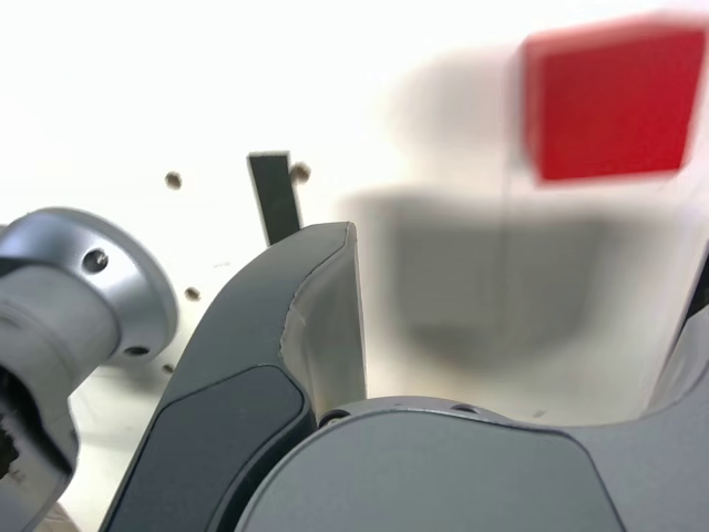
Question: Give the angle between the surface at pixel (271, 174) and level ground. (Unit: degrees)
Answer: 1°.

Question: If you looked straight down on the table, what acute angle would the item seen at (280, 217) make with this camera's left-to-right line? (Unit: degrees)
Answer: 83°.

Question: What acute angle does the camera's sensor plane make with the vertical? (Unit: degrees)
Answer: 57°.

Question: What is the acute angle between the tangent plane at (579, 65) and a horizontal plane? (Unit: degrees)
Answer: 2°.

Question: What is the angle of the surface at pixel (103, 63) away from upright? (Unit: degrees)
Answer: 90°.

